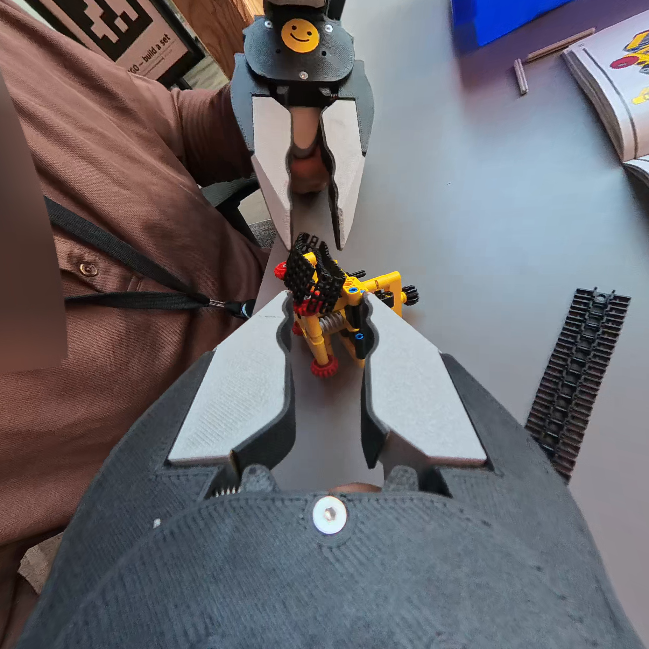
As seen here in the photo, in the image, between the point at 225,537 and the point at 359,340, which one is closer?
the point at 225,537

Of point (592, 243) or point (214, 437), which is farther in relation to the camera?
point (592, 243)

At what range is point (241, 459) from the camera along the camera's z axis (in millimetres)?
64

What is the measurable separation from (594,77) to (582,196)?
8.2 cm

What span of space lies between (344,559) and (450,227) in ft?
0.688

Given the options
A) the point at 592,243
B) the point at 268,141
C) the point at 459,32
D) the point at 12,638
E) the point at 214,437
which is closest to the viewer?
the point at 214,437

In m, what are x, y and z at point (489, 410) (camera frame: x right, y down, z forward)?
(0.044, 0.023, 0.074)

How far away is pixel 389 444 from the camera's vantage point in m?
0.069

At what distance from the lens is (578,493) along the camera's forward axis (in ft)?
0.401

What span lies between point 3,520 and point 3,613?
0.230 feet

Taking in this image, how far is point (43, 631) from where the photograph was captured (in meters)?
0.041

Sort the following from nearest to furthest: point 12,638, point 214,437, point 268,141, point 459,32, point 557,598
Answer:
point 557,598 < point 214,437 < point 268,141 < point 12,638 < point 459,32

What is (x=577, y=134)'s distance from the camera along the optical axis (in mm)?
181

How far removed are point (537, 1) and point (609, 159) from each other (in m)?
0.171

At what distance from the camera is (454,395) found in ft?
0.258

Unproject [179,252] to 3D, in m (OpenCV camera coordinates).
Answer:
(-0.152, -0.075, 0.296)

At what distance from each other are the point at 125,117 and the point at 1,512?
35.4cm

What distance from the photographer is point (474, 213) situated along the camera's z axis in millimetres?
197

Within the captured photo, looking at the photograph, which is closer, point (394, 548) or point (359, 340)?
point (394, 548)

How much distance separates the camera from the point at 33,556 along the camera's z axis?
351mm

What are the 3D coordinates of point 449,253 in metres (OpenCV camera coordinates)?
(0.087, -0.049, 0.195)

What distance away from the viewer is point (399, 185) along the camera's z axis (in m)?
0.242

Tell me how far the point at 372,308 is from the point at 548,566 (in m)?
0.088
